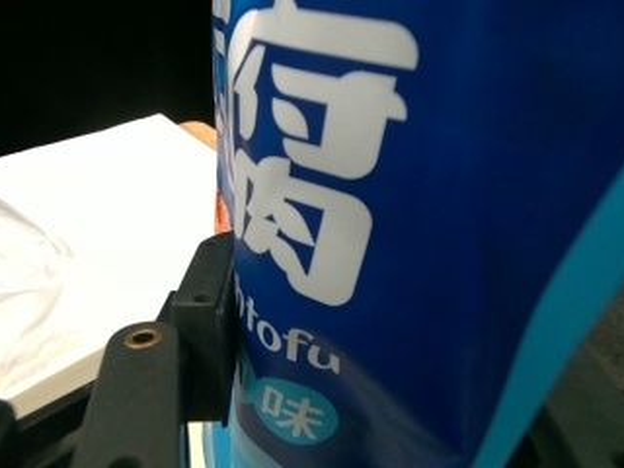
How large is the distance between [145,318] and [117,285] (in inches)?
1.72

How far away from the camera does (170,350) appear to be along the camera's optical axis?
0.07 m

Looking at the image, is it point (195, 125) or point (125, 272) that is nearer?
point (125, 272)

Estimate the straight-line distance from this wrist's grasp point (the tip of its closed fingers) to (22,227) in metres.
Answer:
0.27

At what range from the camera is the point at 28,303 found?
0.23 m

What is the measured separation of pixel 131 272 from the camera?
354 millimetres

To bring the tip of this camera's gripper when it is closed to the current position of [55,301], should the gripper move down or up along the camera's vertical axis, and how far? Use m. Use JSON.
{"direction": "down", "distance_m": 0.036}

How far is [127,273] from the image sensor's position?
35.1 cm

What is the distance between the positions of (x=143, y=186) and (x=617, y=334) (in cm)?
130.2

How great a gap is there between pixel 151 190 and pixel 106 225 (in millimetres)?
71

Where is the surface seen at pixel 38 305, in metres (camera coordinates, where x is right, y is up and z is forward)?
(-0.164, -0.043, 0.241)

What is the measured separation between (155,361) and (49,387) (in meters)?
0.17

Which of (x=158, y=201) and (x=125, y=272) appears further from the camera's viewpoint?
(x=158, y=201)

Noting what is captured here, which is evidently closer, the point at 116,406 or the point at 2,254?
the point at 116,406

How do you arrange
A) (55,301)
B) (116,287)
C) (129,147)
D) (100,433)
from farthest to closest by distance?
(129,147) → (116,287) → (55,301) → (100,433)

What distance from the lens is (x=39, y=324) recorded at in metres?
0.24

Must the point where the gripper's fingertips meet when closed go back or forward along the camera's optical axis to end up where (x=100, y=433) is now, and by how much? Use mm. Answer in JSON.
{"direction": "back", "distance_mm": 62}

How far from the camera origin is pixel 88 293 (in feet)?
0.97

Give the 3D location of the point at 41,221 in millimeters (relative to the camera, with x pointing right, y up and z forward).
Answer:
(-262, 12, 391)

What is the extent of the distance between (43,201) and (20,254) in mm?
159

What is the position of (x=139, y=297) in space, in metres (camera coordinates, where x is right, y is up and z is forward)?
(-0.140, -0.051, 0.333)

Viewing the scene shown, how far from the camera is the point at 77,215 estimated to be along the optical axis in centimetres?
40.4

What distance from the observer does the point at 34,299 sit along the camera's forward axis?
240 mm

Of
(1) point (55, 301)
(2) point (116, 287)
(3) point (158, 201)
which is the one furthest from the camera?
(3) point (158, 201)

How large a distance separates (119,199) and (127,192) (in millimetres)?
17

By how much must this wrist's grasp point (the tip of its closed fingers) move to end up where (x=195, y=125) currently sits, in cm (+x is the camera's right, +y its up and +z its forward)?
(-16.4, 15.9, 47.4)

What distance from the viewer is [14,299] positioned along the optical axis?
0.752 ft
